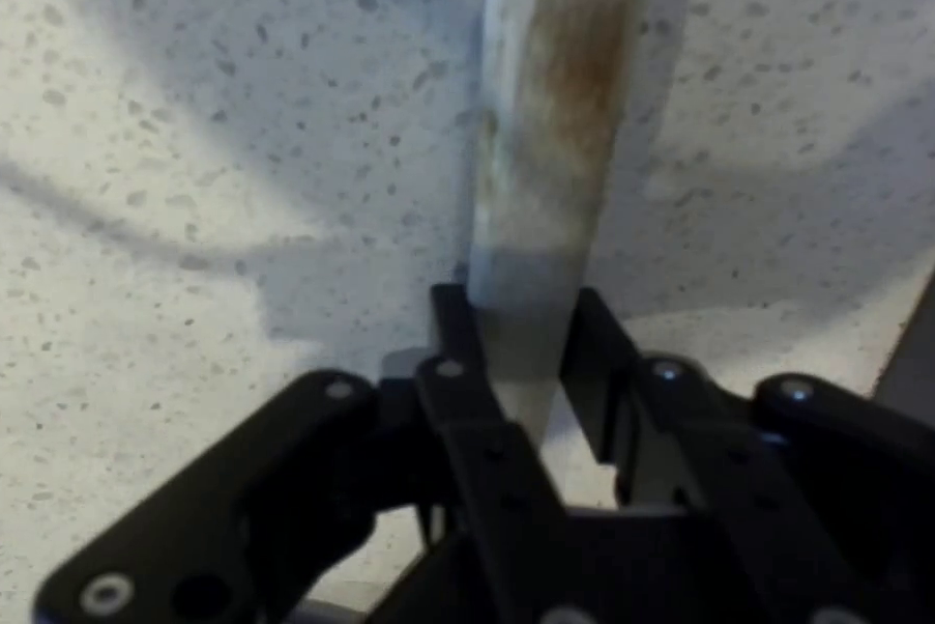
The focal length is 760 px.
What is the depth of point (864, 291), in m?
0.192
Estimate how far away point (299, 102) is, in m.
0.138
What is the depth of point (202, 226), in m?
0.154
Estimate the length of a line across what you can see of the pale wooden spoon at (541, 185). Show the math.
Physical size ≈ 2.4 cm
Edges: (475, 173), (605, 197)
Size in pixels = √((605 − 475)² + (197 − 173)²) = 132 px
